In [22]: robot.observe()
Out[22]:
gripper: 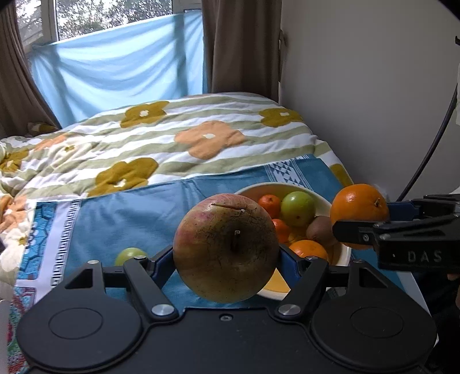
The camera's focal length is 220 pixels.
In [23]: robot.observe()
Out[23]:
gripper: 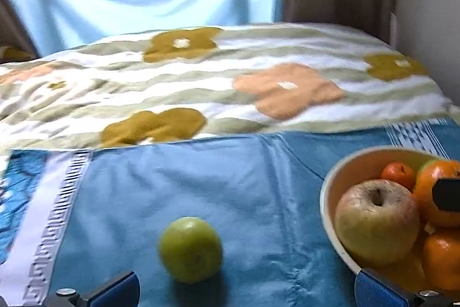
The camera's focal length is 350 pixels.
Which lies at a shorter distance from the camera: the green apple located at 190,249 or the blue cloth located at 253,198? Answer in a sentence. The green apple is the nearer one.
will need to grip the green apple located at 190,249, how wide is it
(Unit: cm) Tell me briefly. Looks like 5.0 centimetres.
